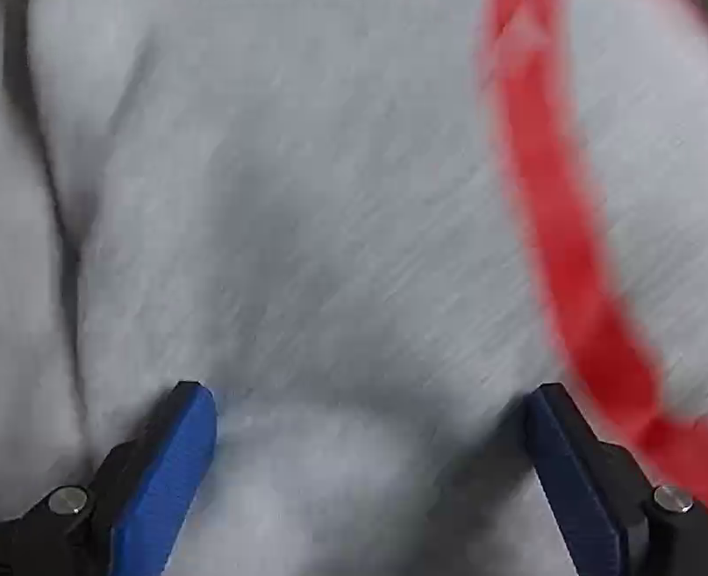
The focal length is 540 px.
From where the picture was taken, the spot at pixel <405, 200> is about 12.0 cm away.
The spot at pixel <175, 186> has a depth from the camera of 11.7 cm.
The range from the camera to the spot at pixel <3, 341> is 11.1 cm.
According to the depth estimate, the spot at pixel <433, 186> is 12.2 cm from the camera.
